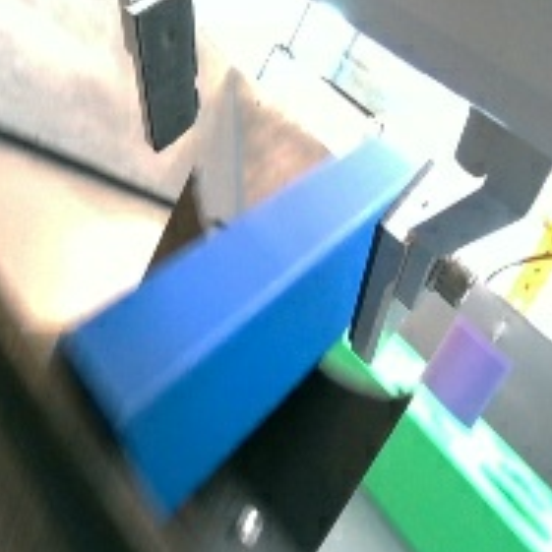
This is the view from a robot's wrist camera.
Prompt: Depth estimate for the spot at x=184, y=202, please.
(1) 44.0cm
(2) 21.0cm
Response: 2

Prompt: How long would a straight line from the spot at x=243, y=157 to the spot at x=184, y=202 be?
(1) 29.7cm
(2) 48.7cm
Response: 2

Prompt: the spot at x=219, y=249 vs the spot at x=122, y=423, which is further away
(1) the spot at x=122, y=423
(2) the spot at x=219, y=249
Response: 2

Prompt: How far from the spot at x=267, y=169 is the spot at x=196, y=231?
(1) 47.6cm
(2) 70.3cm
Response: 1

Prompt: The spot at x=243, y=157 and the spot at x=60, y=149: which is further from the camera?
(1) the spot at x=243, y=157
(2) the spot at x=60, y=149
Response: 1

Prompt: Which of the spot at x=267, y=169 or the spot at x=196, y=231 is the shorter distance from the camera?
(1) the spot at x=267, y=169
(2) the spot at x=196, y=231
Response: 2

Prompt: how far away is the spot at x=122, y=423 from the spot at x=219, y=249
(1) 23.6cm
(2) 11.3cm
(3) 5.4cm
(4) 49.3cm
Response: 3

